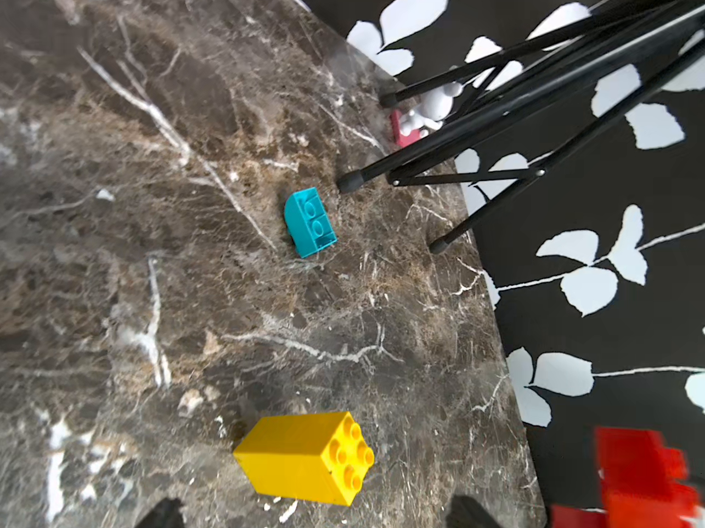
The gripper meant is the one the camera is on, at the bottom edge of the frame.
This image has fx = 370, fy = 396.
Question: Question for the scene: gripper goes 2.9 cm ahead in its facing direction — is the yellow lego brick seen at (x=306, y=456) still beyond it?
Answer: yes

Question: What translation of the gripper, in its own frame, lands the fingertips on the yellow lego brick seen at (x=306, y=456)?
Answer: left by 0.2 cm / down by 6.1 cm / forward by 7.2 cm

